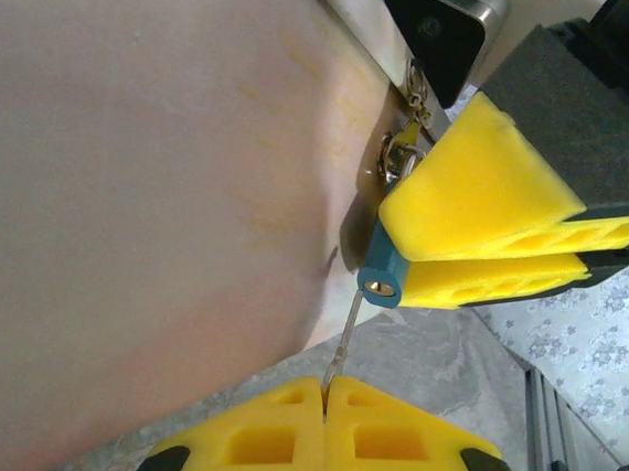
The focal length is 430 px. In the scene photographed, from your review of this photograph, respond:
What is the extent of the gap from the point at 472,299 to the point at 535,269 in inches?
0.79

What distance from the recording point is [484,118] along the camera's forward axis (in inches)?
3.90

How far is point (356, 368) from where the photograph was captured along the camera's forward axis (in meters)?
0.340

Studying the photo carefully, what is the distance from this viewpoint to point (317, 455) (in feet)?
0.204

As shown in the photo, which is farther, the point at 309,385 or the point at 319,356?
the point at 319,356

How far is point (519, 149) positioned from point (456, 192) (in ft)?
0.053

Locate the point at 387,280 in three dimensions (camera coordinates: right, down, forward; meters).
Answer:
(0.018, 0.011, 0.104)

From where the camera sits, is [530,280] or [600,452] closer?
[530,280]

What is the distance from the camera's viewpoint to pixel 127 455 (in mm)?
182

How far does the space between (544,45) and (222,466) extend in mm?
118

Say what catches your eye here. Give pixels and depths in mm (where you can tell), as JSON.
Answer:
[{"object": "key", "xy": [343, 345]}, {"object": "padlock", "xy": [386, 268], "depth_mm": 102}]

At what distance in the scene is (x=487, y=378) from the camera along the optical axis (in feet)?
1.666

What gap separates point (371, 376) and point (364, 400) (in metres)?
0.282

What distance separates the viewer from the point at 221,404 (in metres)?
0.231

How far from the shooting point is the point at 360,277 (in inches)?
4.26

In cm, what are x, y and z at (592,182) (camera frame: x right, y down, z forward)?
(6.0, -1.1, 9.2)

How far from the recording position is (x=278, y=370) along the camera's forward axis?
0.279 m

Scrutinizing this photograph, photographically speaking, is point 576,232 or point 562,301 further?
point 562,301
